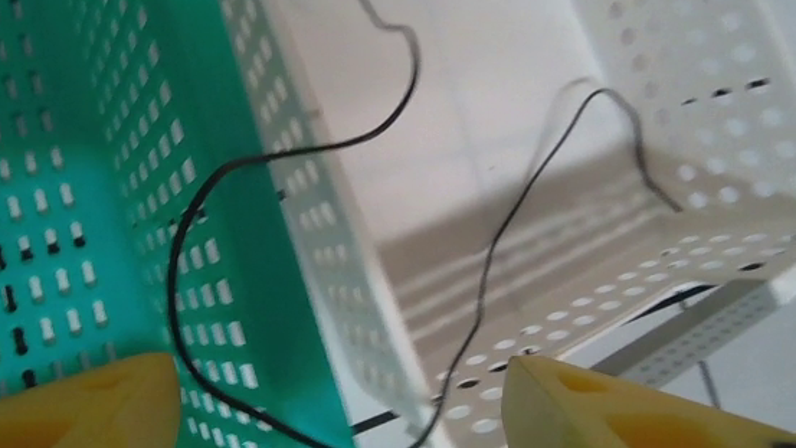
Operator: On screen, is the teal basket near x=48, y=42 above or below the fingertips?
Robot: The teal basket near x=48, y=42 appears above the fingertips in the photo.
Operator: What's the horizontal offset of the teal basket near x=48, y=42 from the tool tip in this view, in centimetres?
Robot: Roughly 11.1 cm to the left.
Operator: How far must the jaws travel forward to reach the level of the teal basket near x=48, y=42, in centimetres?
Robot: That'd be 14.8 cm.
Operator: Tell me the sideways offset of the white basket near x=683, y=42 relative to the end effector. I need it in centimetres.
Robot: About 16.3 cm to the right, I think.
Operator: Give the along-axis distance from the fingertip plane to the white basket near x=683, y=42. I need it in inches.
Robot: Still 7.9 in.
